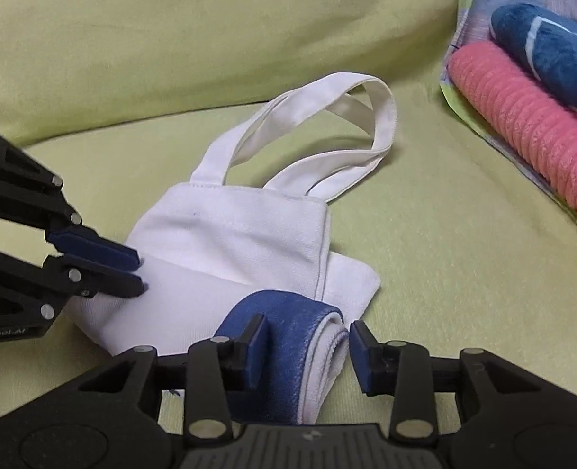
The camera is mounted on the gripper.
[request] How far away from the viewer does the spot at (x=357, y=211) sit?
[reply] 28.1 cm
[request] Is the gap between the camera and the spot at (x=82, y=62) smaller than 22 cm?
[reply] no
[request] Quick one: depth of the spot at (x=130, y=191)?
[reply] 33.6 cm
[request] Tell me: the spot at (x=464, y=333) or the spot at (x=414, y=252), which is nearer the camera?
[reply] the spot at (x=464, y=333)
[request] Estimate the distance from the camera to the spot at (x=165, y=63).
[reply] 48.9 cm
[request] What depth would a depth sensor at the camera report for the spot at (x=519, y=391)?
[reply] 6.4 cm
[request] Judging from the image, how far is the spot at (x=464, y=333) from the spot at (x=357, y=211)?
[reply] 13.0 cm
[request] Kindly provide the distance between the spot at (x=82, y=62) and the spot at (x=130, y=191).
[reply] 32.3 cm
